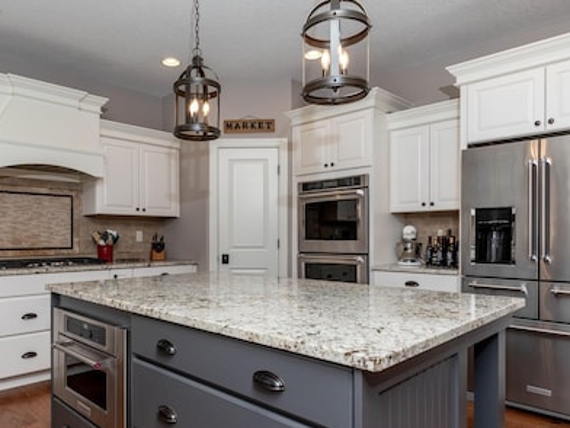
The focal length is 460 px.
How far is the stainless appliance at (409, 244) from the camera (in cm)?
399.2
